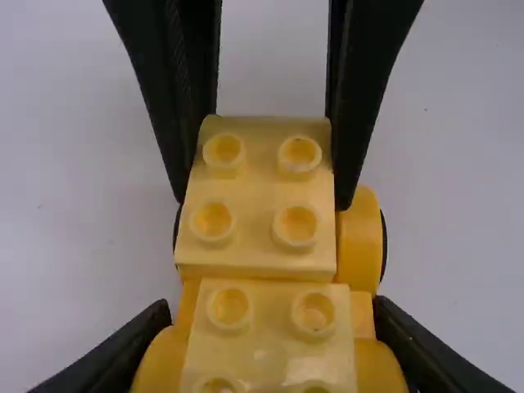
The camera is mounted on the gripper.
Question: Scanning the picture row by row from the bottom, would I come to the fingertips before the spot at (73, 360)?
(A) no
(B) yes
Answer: A

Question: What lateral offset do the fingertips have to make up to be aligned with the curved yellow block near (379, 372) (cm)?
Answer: 2.0 cm right

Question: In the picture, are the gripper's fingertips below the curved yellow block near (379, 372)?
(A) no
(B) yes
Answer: A

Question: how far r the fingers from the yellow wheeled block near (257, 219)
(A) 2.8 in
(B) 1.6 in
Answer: B

